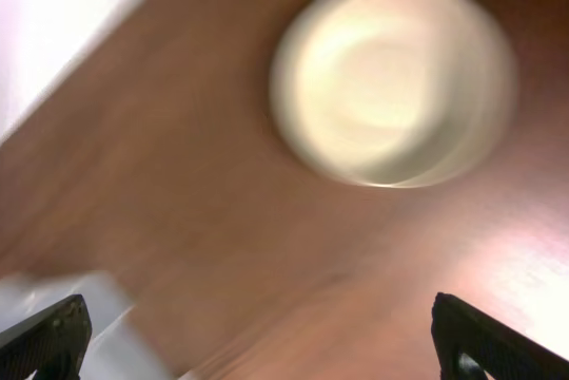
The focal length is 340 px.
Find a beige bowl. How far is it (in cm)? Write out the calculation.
Pixel: (393, 86)
Edge pixels: (271, 93), (513, 93)
Span in the image = 513 - 271 = 242 px
Physical span: about 26.0 cm
Distance from the camera = focal length * physical span / span in the image = 340 * 26.0 / 242 = 36.5 cm
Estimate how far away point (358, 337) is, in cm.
38.4
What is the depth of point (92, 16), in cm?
39.7
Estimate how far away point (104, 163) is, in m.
0.43
